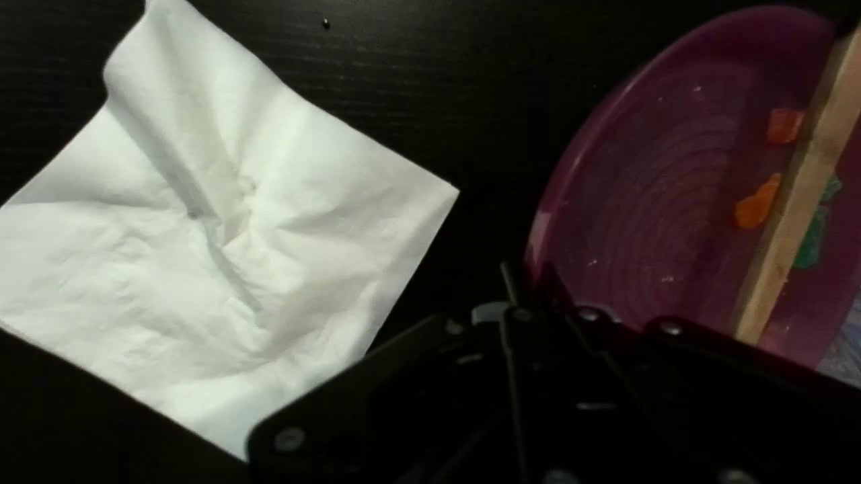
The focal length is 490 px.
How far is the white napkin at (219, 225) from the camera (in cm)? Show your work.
True size ~ 15.3 cm
Edge pixels: (111, 383), (306, 101)
Size in the image = sqrt((306 - 111)**2 + (383 - 101)**2) = 343 px
Depth = focal length * true size / size in the image = 490 * 15.3 / 343 = 21.9 cm
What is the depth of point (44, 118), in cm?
19.3
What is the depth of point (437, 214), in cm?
25.2
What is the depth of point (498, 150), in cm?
27.5
